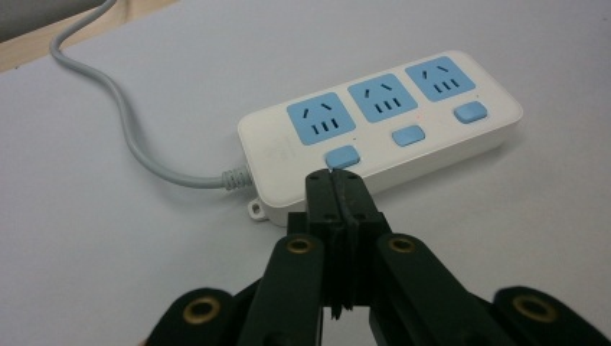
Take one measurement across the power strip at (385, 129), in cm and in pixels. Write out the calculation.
Actual size ≈ 17.0 cm
Endpoints: (251, 175), (505, 90)
Apparent size = √((505 - 251)² + (175 - 90)²) = 268 px
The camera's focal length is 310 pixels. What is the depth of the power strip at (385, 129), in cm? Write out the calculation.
Distance = focal length · actual size / apparent size = 310 · 17.0 / 268 = 19.7 cm
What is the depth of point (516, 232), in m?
0.179
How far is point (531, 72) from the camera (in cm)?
24.8
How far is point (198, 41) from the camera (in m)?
0.292
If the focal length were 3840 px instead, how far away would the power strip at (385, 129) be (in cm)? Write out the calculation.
Distance = focal length · actual size / apparent size = 3840 · 17.0 / 268 = 243.6 cm
